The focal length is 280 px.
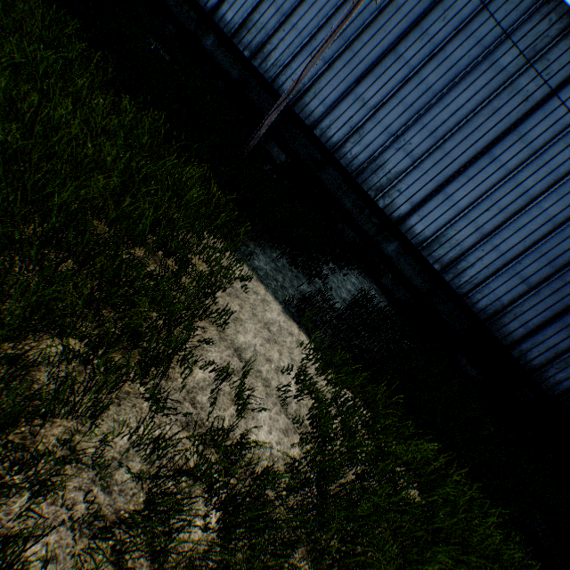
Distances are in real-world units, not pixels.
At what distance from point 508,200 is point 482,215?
107cm

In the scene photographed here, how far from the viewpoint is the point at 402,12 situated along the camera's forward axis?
1180 cm

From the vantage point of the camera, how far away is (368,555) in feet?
9.80

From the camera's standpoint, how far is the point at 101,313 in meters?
2.76

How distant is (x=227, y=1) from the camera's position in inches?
516

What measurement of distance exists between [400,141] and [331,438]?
1264 cm

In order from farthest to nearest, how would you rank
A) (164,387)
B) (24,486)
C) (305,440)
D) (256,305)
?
(256,305), (305,440), (164,387), (24,486)

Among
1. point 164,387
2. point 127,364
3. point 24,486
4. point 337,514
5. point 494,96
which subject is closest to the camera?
point 24,486

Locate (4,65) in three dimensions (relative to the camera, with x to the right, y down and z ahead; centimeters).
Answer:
(-363, -285, 370)

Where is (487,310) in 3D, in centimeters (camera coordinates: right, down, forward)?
(878, 110, 1234)

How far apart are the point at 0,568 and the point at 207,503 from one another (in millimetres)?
1378

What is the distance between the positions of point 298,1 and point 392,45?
457 cm

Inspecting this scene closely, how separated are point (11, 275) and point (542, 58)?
1736cm

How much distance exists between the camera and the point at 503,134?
37.6ft

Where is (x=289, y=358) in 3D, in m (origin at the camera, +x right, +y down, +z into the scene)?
(0.08, 1.23, 4.77)

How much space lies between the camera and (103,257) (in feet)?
10.0

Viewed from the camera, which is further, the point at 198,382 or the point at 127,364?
the point at 198,382

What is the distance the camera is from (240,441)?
2961mm

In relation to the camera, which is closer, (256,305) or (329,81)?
(256,305)

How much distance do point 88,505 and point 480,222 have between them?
47.7 ft

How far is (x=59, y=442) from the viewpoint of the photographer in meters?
1.97

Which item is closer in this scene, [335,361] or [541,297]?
[335,361]

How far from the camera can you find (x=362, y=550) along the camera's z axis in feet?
10.2
